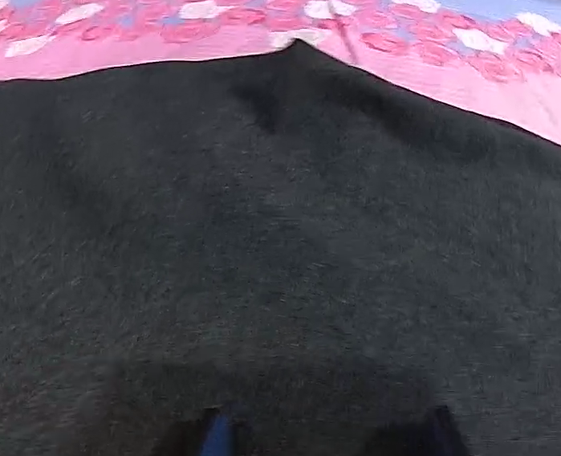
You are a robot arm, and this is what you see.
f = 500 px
Estimate how far point (552, 59) lies from point (67, 275) in the physical scene. Use centimeters.
=> Roughly 32.1 centimeters
Which is closer: point (95, 399), point (67, 275)?
=> Point (95, 399)
Quick one: point (156, 418) nearer the lens than point (489, 307)? Return a boolean.
=> True
Can you tell how far point (552, 59) is from the camera in centimeters?
=> Roughly 29.3 centimeters
Depth of point (164, 432) from the viewer in centimeters?
=> Roughly 11.2 centimeters
what depth is point (91, 9) at
Use centimeters.
=> Roughly 35.1 centimeters
Please compute the straight-line distance between point (95, 399) and point (91, 9). Use centimeters.
=> Roughly 33.9 centimeters
Estimate the real-world distance between point (164, 432) and point (489, 307). Use centimeters.
=> Roughly 9.8 centimeters
